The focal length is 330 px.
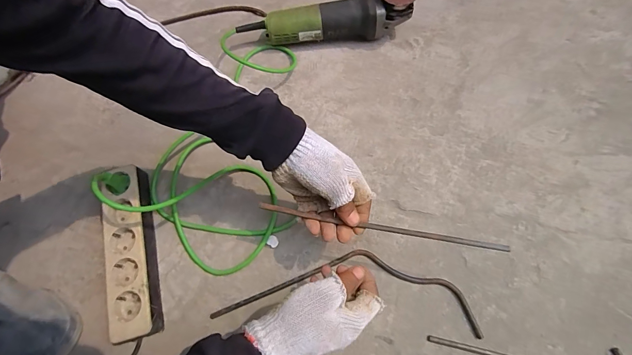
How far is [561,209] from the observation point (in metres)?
0.523

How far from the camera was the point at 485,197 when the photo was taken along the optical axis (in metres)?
0.531

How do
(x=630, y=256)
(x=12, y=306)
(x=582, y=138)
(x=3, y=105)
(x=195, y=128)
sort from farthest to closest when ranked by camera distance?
1. (x=3, y=105)
2. (x=582, y=138)
3. (x=630, y=256)
4. (x=12, y=306)
5. (x=195, y=128)

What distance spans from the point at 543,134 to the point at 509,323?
1.024 ft

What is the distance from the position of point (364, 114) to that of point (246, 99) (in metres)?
0.301

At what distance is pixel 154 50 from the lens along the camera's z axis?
292mm

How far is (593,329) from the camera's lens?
0.469m

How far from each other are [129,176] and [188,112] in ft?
0.868

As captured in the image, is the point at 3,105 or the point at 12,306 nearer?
the point at 12,306

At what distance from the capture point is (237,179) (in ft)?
1.825

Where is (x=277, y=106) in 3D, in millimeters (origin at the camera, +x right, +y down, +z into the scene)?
(-40, -74, 346)

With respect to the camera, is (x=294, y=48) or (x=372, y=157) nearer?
(x=372, y=157)

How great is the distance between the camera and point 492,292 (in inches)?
19.13

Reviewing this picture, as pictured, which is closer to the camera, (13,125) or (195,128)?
(195,128)

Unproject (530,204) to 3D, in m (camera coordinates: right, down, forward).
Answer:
(0.334, 0.041, 0.526)

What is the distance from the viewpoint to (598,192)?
53.2cm

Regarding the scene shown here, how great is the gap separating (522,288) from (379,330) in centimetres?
21.3

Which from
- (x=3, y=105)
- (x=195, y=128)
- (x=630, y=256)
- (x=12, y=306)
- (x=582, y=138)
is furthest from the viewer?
(x=3, y=105)

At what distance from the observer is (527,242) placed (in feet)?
1.666

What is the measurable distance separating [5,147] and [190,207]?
0.375 m

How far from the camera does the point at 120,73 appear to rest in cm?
28.4

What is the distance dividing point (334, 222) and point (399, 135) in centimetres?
24.2

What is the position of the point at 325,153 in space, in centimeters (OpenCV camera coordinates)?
(1.0, -2.7, 35.8)
